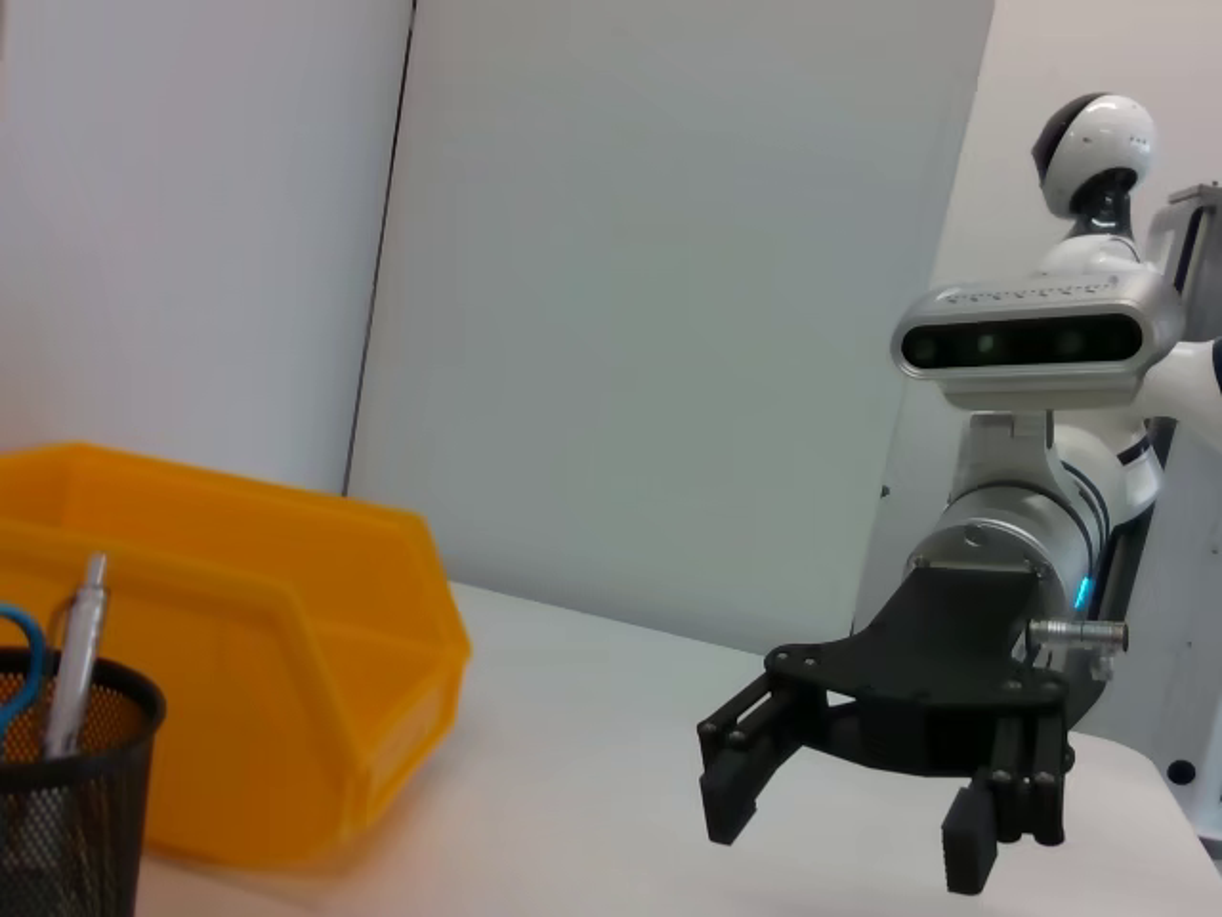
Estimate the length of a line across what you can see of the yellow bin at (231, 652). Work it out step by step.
Physical span ≈ 17.2 cm
Edge pixels: (171, 855), (251, 479)
Apparent span = √((251 - 171)² + (855 - 479)²) = 384 px
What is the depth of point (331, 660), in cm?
54.2
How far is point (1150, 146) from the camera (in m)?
1.915
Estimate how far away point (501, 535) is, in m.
0.867
